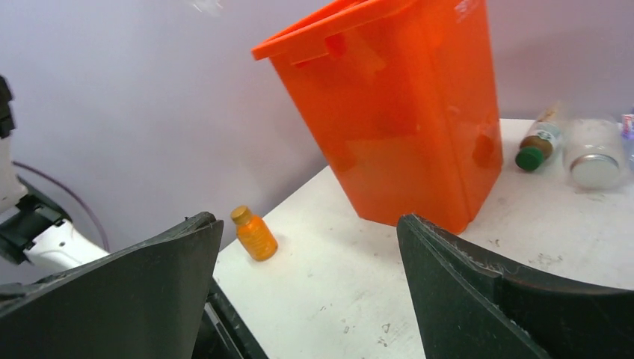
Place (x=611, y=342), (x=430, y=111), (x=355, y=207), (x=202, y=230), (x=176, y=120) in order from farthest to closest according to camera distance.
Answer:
(x=176, y=120)
(x=355, y=207)
(x=430, y=111)
(x=202, y=230)
(x=611, y=342)

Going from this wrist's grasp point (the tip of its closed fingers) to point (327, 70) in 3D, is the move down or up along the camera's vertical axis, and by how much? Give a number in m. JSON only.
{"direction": "up", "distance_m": 0.167}

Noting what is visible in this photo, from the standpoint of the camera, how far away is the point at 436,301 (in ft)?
0.345

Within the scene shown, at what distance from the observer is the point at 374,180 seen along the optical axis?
55.3 centimetres

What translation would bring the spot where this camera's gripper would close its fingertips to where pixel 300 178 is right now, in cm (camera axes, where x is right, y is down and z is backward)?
(-3.6, -2.0, -78.5)

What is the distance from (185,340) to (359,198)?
1.728 ft

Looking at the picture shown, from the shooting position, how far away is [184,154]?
0.740 m

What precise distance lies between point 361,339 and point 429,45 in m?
0.393

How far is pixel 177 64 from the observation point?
0.697m

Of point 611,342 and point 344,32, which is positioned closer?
point 611,342

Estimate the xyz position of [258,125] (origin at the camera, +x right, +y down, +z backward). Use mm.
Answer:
(-144, -137, -830)

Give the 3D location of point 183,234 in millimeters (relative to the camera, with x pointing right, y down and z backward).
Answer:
(-44, 19, -109)

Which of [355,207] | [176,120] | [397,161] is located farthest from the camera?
[176,120]

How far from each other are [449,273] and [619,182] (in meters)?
0.556

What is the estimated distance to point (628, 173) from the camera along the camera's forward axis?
1.528 feet

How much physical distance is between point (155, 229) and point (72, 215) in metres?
0.159

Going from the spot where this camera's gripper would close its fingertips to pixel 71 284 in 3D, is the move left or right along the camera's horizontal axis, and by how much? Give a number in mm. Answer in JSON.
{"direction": "left", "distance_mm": 47}

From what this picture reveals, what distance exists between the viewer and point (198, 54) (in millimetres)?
716

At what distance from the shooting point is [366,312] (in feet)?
1.582

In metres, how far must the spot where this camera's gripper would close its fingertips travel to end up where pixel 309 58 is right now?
0.341

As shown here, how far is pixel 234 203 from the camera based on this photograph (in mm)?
833

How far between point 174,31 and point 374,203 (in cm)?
54.8

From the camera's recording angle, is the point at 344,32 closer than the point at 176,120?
Yes

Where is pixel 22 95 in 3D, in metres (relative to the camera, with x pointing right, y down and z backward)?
(-0.517, -0.148, -0.566)

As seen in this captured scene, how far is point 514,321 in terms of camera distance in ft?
0.212

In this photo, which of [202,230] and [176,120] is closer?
[202,230]

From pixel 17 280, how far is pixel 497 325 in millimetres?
823
